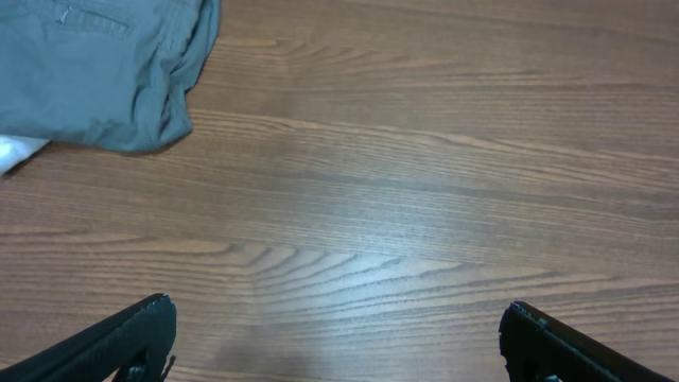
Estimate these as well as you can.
Lining my fingers up with the shorts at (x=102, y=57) takes a sideways move of 25.6 cm left.
The shorts appear at a camera distance of 36.6 cm.
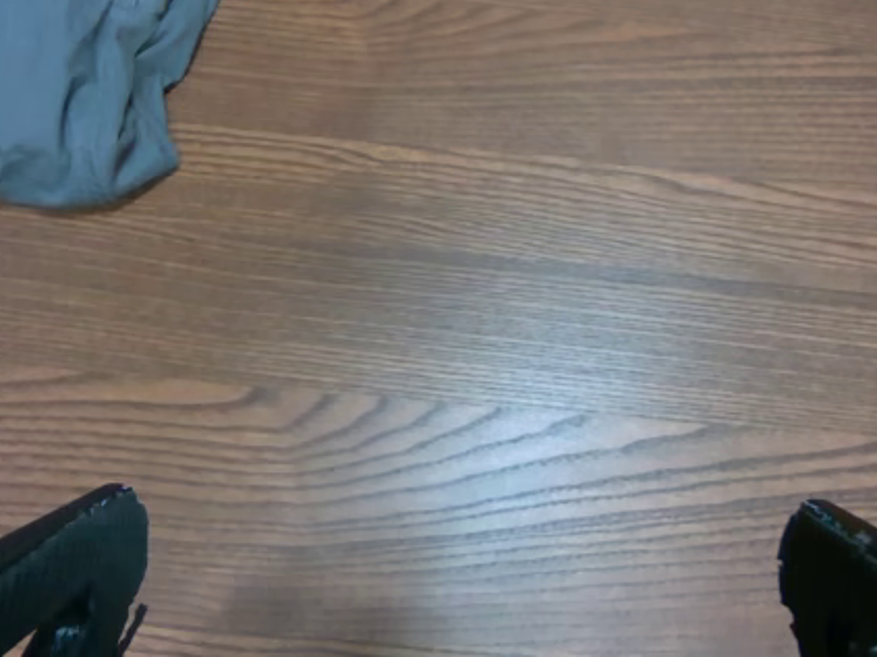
Lining my fingers up with the shorts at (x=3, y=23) takes a sideways move of 25.6 cm left.
The shorts appear at a camera distance of 36.6 cm.
